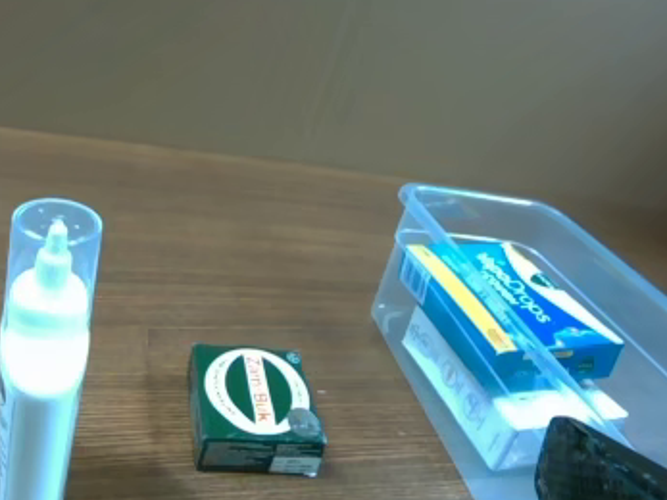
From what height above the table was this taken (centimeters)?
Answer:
~25.1 cm
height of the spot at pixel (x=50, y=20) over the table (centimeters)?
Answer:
~10.4 cm
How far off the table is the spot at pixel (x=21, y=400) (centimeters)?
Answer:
~8.6 cm
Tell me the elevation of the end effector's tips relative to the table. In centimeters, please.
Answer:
~17.6 cm
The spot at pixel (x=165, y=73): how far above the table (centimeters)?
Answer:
~7.4 cm
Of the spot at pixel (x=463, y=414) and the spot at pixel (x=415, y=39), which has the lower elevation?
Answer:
the spot at pixel (x=463, y=414)
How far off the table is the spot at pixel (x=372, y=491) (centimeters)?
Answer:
~0.0 cm
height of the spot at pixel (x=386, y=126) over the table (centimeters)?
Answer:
~5.6 cm
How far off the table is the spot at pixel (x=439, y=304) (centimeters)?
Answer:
~6.3 cm
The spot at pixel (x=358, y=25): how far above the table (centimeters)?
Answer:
~15.1 cm
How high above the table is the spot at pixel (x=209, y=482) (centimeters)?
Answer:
~0.0 cm
